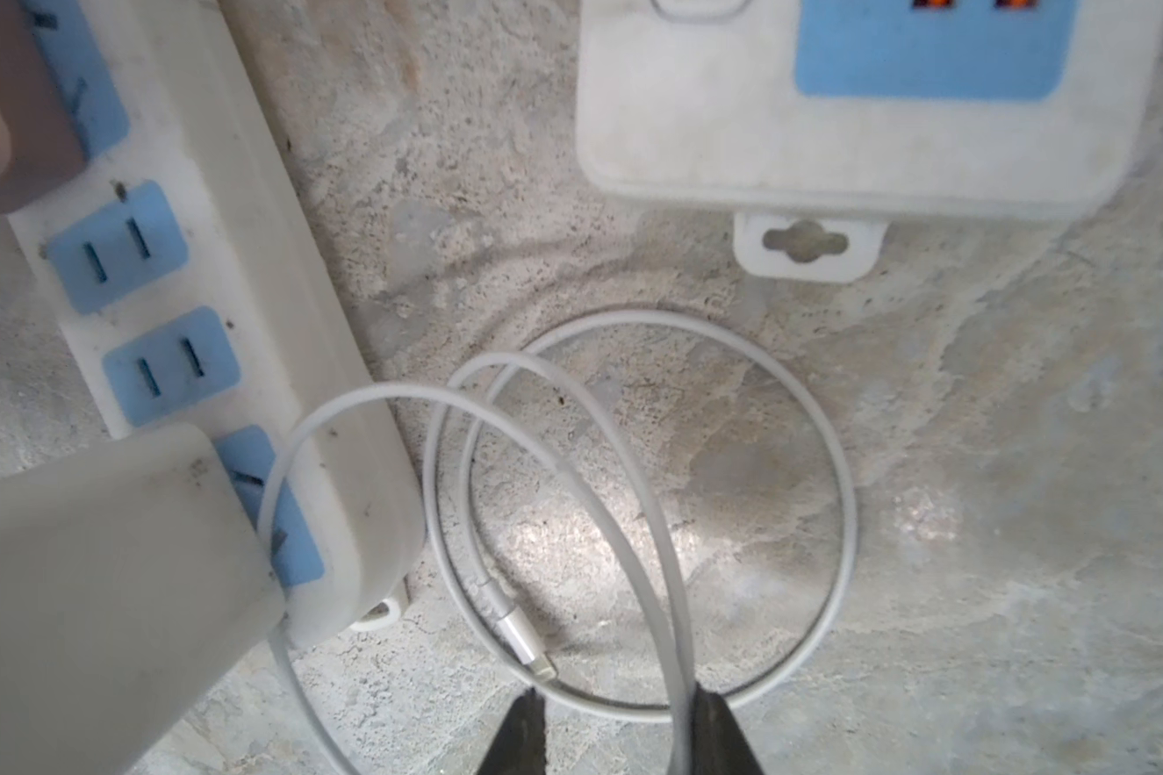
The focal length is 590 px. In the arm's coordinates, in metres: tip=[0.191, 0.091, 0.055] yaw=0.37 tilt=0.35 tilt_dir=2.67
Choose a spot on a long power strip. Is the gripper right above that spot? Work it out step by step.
Long power strip: at (169, 247)
Going straight down, the gripper lands at: (672, 566)
Offset right in the picture: about -0.100 m
Offset up in the picture: about 0.069 m
Picture right, in the arm's axes = (cos(yaw), sin(yaw)) = (cos(0.37), sin(0.37)) = (0.932, 0.362)
Picture up, in the arm's axes = (-sin(yaw), cos(yaw)) = (-0.362, 0.932)
Move = offset right * picture right + offset up * picture up = -0.100 * (0.932, 0.362) + 0.069 * (-0.362, 0.932) = (-0.118, 0.028) m
Goal = tip + move = (0.191, 0.091) + (-0.118, 0.028) = (0.073, 0.119) m
Distance to move = sqrt((-0.118)^2 + 0.028^2) = 0.121 m
Lined up (within 0.02 m)? 0.121 >= 0.02, so no
